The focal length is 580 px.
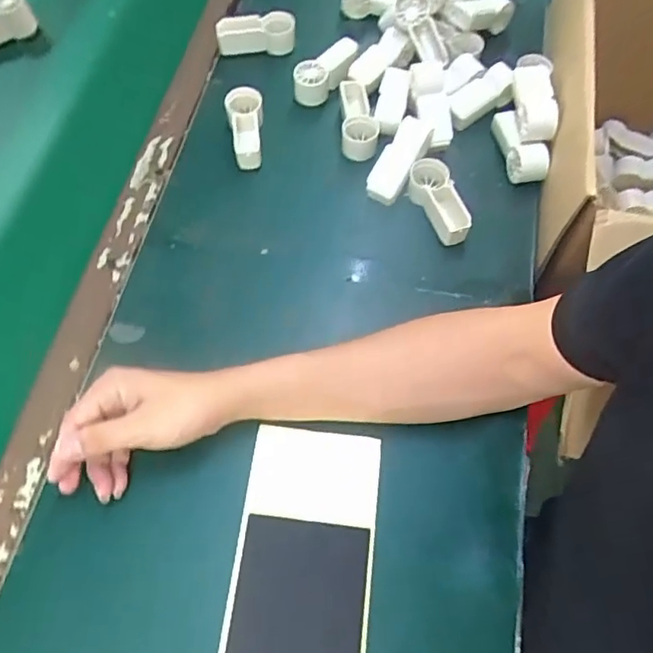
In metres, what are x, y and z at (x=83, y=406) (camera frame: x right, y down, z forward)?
(-0.187, 0.061, 0.447)

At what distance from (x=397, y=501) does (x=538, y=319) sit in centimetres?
18.9

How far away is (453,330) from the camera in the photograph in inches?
18.92

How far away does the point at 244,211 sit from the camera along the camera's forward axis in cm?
61.6

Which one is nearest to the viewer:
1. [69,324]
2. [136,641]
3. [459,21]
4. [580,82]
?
[136,641]

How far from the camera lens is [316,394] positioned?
47.1 cm

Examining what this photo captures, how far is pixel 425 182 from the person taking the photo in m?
0.619

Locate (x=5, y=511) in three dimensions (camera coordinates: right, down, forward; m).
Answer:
(-0.263, 0.152, 0.478)

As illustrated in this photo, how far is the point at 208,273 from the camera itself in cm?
57.5

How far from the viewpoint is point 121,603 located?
1.482 ft

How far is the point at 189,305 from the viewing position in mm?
563

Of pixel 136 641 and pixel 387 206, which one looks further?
pixel 387 206

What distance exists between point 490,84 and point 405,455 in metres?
0.426

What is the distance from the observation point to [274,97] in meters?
0.668

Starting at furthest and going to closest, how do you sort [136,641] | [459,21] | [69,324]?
[459,21], [69,324], [136,641]

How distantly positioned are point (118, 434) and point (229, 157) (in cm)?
34.5

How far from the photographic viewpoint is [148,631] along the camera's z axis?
45.0 cm

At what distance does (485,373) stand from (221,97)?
455 millimetres

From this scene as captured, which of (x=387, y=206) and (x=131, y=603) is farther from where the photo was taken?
(x=387, y=206)

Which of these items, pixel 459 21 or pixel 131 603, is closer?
pixel 131 603

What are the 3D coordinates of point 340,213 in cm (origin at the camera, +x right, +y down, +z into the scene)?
(1.5, -12.0, 61.9)

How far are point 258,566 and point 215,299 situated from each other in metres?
0.248

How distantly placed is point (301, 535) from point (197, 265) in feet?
0.902
